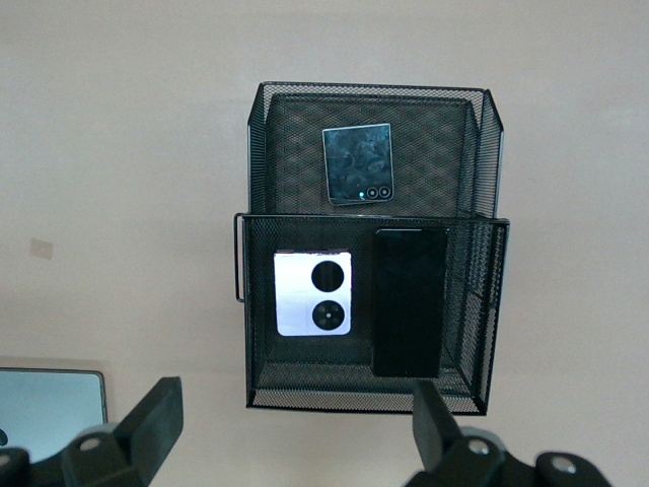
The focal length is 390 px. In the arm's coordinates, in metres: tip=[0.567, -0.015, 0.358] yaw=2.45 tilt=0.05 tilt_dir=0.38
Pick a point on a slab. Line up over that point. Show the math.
Slab: at (410, 301)
Going straight down, the gripper lands at: (318, 271)
Gap right in the picture ≈ 0.092 m
Gap up in the picture ≈ -0.036 m
Picture right, in the arm's axes = (cos(yaw), sin(yaw)) = (cos(2.45), sin(2.45)) = (-0.770, 0.638)
Picture up, in the arm's axes = (-sin(yaw), cos(yaw)) = (-0.638, -0.770)
Move = gap right × picture right + gap up × picture up = 0.092 × (-0.770, 0.638) + (-0.036) × (-0.638, -0.770) = (-0.048, 0.086) m
New position = tip + move = (0.567, -0.015) + (-0.048, 0.086) = (0.519, 0.071) m
Distance to move = √((-0.048)² + 0.086²) = 0.098 m
Lined up before moving (within 0.02 m)? 0.098 ≥ 0.02, so no
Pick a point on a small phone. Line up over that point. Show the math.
Small phone: at (357, 164)
Going straight down, the gripper lands at: (318, 271)
Gap right in the picture ≈ 0.042 m
Gap up in the picture ≈ 0.103 m
Picture right, in the arm's axes = (cos(yaw), sin(yaw)) = (cos(2.45), sin(2.45)) = (-0.770, 0.638)
Picture up, in the arm's axes = (-sin(yaw), cos(yaw)) = (-0.638, -0.770)
Move = gap right × picture right + gap up × picture up = 0.042 × (-0.770, 0.638) + 0.103 × (-0.638, -0.770) = (-0.098, -0.053) m
New position = tip + move = (0.567, -0.015) + (-0.098, -0.053) = (0.469, -0.068) m
Distance to move = √((-0.098)² + (-0.053)²) = 0.111 m
Lined up before moving (within 0.02 m)? 0.111 ≥ 0.02, so no
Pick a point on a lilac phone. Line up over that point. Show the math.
Lilac phone: at (313, 293)
Going straight down, the gripper lands at: (318, 271)
Gap right in the picture ≈ -0.005 m
Gap up in the picture ≈ -0.022 m
Picture right, in the arm's axes = (cos(yaw), sin(yaw)) = (cos(2.45), sin(2.45)) = (-0.770, 0.638)
Picture up, in the arm's axes = (-sin(yaw), cos(yaw)) = (-0.638, -0.770)
Move = gap right × picture right + gap up × picture up = -0.005 × (-0.770, 0.638) + (-0.022) × (-0.638, -0.770) = (0.018, 0.014) m
New position = tip + move = (0.567, -0.015) + (0.018, 0.014) = (0.585, -0.001) m
Distance to move = √(0.018² + 0.014²) = 0.023 m
Lined up before moving (within 0.02 m)? 0.023 ≥ 0.02, so no
